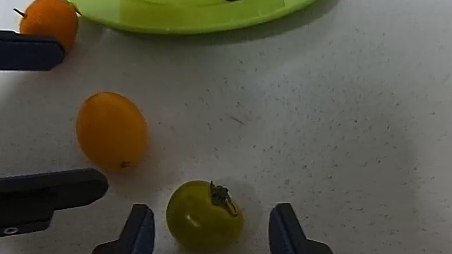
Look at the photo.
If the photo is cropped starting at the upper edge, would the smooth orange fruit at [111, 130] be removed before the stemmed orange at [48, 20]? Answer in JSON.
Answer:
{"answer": "no"}
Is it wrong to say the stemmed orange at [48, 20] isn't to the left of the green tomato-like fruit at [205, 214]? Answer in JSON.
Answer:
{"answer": "yes"}
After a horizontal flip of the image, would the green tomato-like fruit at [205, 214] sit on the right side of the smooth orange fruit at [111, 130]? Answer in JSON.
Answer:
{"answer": "no"}
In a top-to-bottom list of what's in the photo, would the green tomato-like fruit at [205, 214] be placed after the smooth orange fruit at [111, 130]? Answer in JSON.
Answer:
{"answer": "yes"}
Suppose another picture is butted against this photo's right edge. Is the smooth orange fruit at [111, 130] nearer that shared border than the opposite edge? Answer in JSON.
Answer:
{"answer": "no"}
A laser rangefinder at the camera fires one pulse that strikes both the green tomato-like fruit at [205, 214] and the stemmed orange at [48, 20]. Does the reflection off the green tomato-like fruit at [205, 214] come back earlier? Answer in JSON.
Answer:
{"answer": "yes"}
